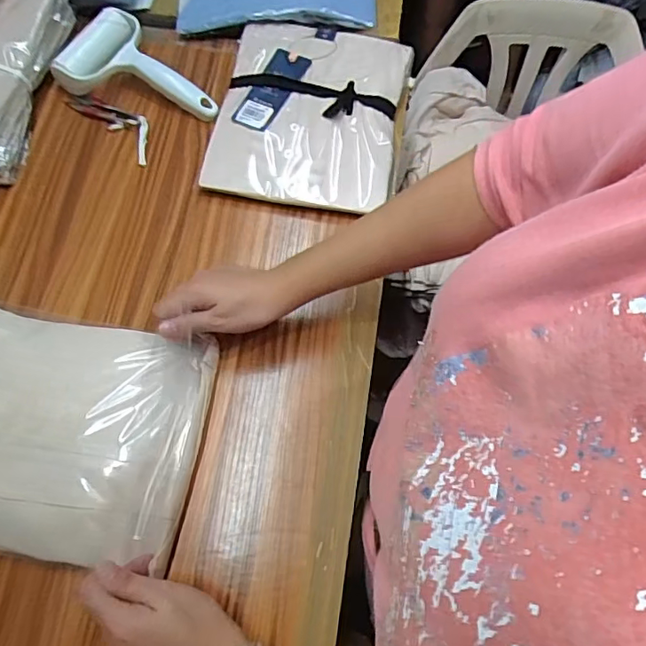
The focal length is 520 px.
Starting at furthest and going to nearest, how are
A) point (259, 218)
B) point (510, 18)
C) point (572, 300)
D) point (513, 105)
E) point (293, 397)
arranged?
point (513, 105) → point (510, 18) → point (259, 218) → point (293, 397) → point (572, 300)

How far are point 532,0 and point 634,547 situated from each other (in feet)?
3.151

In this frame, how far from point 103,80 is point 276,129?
0.224 m

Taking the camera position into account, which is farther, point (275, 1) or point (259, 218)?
point (275, 1)

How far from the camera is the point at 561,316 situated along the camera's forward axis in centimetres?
19.8

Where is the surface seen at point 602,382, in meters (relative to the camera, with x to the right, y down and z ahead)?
(0.097, 0.021, 0.180)

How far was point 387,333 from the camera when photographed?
97.9 centimetres

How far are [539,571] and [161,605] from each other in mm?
305

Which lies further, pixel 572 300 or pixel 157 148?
pixel 157 148

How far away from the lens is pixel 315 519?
0.459 metres

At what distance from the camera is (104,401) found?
459 millimetres

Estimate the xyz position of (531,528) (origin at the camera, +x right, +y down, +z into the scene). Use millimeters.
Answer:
(71, 70, 175)

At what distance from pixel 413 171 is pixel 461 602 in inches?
28.68

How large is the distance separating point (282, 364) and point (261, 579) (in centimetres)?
19.3

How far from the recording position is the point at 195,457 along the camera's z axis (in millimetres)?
455

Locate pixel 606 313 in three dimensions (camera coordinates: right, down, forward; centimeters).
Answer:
(10.0, -0.3, 18.2)

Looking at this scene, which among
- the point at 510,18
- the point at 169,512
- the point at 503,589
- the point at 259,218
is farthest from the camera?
the point at 510,18

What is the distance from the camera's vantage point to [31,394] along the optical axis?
18.09 inches

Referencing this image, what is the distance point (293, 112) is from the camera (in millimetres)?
597

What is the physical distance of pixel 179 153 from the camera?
1.941 ft

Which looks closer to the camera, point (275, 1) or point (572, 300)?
point (572, 300)

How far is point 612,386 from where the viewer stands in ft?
0.581

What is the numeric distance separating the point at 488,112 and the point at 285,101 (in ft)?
1.454
